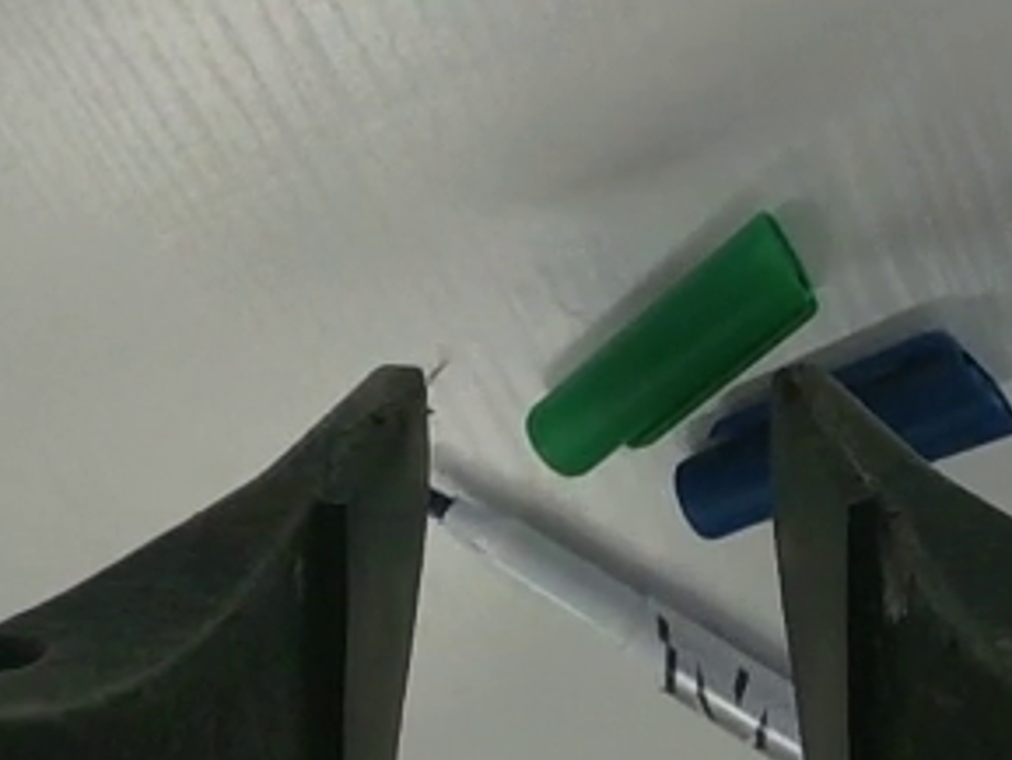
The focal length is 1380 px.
Seen from the camera, which direction should I sweep my arm to get from the green cap at (674, 348) over to the dark blue cap at (936, 397): right or left?
Answer:
right
Which way, right or left in the camera's view, would the green cap at (674, 348) move if kicked on the side turned toward the dark blue cap at (936, 397)?
Answer:
left
